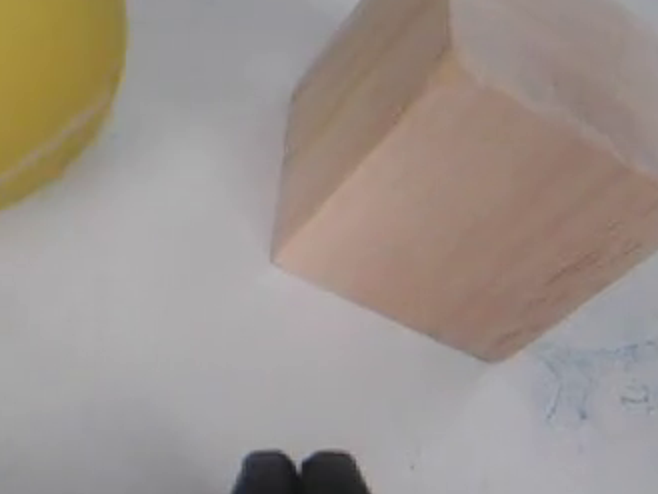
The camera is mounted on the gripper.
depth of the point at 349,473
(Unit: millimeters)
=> 108
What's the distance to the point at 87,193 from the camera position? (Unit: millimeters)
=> 188
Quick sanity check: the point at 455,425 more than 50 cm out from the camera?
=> No
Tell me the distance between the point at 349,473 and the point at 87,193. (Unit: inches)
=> 3.9
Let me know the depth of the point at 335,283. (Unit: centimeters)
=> 20.3
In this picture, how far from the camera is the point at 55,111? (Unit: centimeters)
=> 15.2
